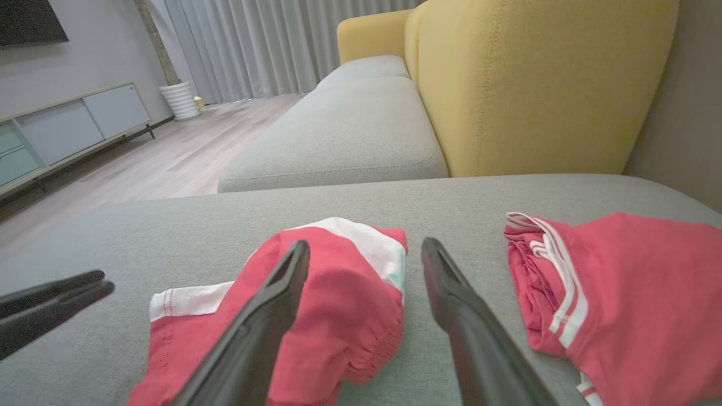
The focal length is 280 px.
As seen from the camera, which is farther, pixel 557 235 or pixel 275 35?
pixel 275 35

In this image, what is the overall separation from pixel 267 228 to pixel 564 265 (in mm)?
323

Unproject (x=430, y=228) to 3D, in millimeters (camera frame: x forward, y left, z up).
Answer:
(324, -81, -4)

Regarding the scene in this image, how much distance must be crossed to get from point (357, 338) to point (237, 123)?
2.927 m

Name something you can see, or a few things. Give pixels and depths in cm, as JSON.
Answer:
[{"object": "low cabinet", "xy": [68, 124], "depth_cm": 187.4}, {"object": "garment", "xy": [349, 304], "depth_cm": 16.9}, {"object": "white ribbed pot", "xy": [181, 101], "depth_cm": 306.5}, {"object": "wooden floor", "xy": [168, 157], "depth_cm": 204.7}, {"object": "yellow backrest", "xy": [536, 85], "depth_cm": 44.1}]

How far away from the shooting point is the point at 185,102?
3084 mm

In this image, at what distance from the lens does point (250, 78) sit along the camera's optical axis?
361.7 centimetres

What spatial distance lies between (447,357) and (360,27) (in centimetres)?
294.7

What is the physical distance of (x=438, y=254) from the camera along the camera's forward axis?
0.099 metres

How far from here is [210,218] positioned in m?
0.417

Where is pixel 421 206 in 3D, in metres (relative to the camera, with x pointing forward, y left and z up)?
(0.369, -0.080, 0.025)

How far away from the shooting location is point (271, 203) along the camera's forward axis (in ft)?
1.429

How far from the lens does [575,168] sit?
51.3cm

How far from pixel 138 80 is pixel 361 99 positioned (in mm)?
3116

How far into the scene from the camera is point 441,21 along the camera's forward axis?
0.728 meters

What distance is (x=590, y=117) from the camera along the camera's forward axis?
17.98 inches

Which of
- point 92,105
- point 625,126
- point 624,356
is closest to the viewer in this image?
point 624,356

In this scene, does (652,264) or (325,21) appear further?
(325,21)
